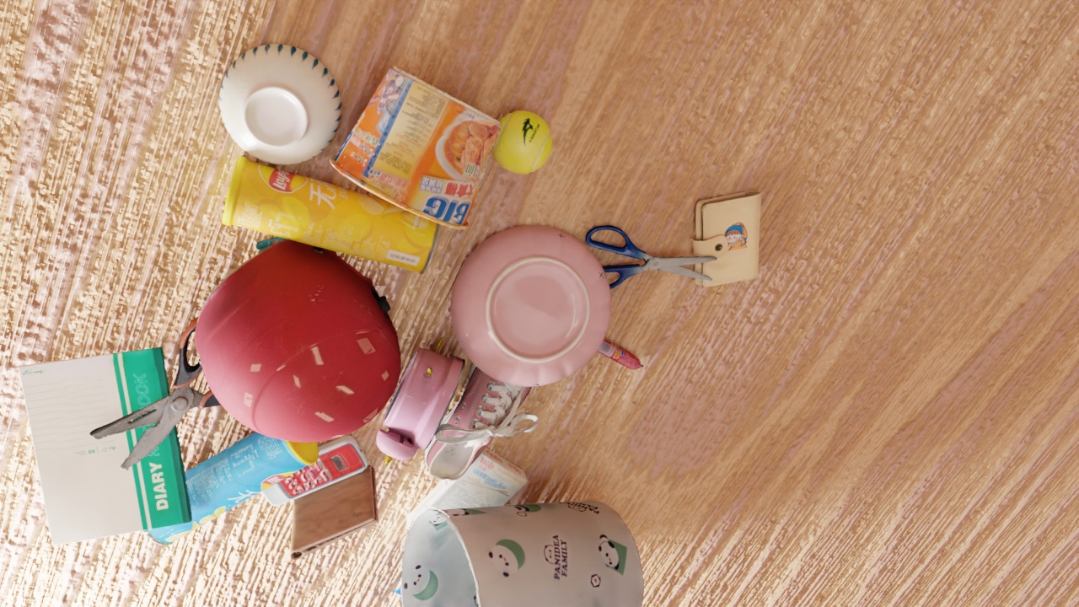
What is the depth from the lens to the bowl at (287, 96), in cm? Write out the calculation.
Edges: (219, 104), (341, 104)
Actual size parallel to the image plane ≈ 11.9 cm
Apparent size = 341 − 219 = 122 px
Focal length ≈ 770 px
Depth = focal length × actual size / apparent size = 770 × 11.9 / 122 = 75.1 cm
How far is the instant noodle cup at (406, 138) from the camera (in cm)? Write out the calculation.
Edges: (359, 117), (483, 181)
Actual size parallel to the image plane ≈ 13.8 cm
Apparent size = √((483 − 359)² + (181 − 117)²) = 140 px
Depth = focal length × actual size / apparent size = 770 × 13.8 / 140 = 75.9 cm
